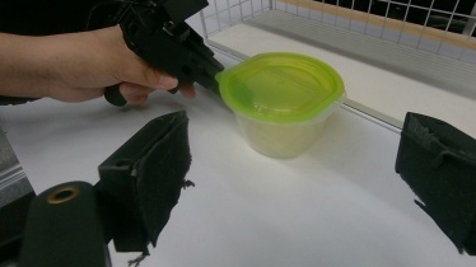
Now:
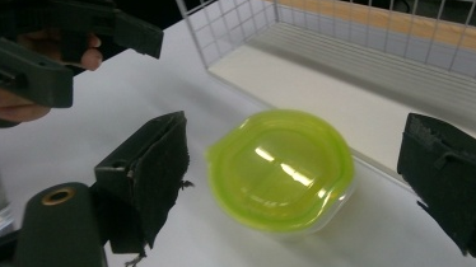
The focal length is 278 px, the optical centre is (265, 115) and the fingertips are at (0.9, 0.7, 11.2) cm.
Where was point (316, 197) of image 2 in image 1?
[313, 104]
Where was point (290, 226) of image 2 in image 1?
[291, 120]
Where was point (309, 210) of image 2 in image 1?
[307, 111]
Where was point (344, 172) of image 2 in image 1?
[336, 90]
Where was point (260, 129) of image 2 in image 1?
[264, 64]
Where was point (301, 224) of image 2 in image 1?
[300, 119]
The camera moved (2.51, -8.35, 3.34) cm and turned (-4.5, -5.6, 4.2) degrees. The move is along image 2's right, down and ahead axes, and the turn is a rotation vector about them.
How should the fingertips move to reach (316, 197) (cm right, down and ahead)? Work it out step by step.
Same point in image 1: (313, 104)
Lens distortion: small
With the camera's turn undone = (313, 104) rotated by (4.5, 5.6, -4.2) degrees = (340, 77)
Disparity in y = 77 - 197 = -120 px
Pixels from centre = 77 - 115 = -38 px
Depth = (focal length · move down - pixels from centre · move ahead) / disparity = (278 · (-8.35) - (-38) · 3.34) / (-120) = (-2321.3 - (-126.92)) / (-120) = -2194.38 / (-120) = 18.3 cm
Right of the camera = (x - centre x) · depth / focal length = (316 - 265) · 18.3 / 278 = 3.4 cm
Down from the camera = (y - centre y) · depth / focal length = (197 - 115) · 18.3 / 278 = 5.4 cm
From the fingertips = (right, down, depth) - fingertips = (3.4, 5.4, 18.3) - (0.9, 0.7, 11.2) = (2.5, 4.7, 7.1) cm
Between the fingers? no
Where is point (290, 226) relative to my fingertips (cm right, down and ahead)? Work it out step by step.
Same point in image 1: (291, 120)
Lens distortion: small
With the camera's turn undone = (291, 120) rotated by (4.5, 5.6, -4.2) degrees = (318, 95)
Disparity in y = 95 - 226 = -131 px
Pixels from centre = 95 - 115 = -20 px
Depth = (focal length · move down - pixels from centre · move ahead) / disparity = (278 · (-8.35) - (-20) · 3.34) / (-131) = (-2321.3 - (-66.8)) / (-131) = -2254.5 / (-131) = 17.2 cm
Right of the camera = (x - centre x) · depth / focal length = (290 - 265) · 17.2 / 278 = 1.5 cm
Down from the camera = (y - centre y) · depth / focal length = (226 - 115) · 17.2 / 278 = 6.9 cm
From the fingertips = (right, down, depth) - fingertips = (1.5, 6.9, 17.2) - (0.9, 0.7, 11.2) = (0.6, 6.2, 6.0) cm
Between the fingers? no
